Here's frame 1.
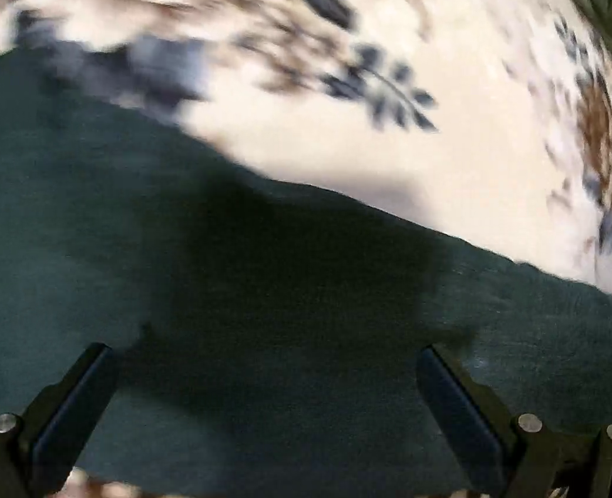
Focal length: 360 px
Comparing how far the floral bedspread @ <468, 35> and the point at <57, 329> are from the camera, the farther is the floral bedspread @ <468, 35>.
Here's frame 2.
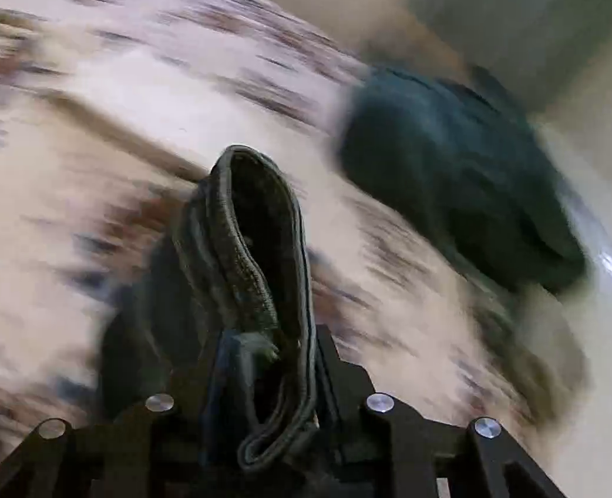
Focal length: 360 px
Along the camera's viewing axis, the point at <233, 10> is 40 inches out.
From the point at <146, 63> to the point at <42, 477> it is 25 inches.
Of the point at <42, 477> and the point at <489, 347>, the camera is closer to the point at <42, 477>.
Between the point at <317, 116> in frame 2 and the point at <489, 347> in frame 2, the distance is 26 inches.
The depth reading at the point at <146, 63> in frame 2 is 20 inches.
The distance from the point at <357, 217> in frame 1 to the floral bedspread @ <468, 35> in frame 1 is 7 inches.
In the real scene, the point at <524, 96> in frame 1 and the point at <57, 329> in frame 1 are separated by 13 inches, point to point.
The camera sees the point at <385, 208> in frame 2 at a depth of 30 inches.
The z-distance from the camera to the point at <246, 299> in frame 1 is 6 inches.
